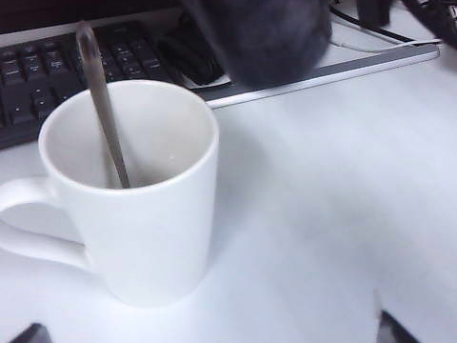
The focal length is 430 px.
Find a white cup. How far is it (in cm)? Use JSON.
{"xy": [145, 232], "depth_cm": 20.9}
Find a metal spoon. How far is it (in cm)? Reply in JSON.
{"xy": [86, 38], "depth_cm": 21.3}
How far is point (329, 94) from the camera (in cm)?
44.9
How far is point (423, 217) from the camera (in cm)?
34.1
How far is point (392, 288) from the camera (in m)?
0.297
